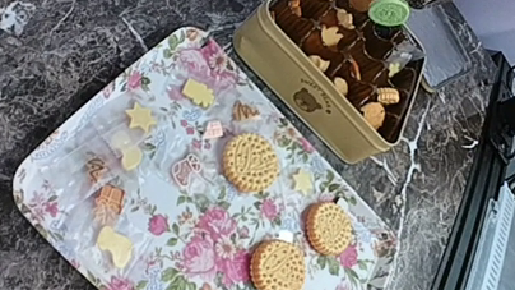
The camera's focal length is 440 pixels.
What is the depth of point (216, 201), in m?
0.32
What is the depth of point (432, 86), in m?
0.62
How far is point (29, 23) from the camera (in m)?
0.28
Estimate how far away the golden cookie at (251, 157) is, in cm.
35.8
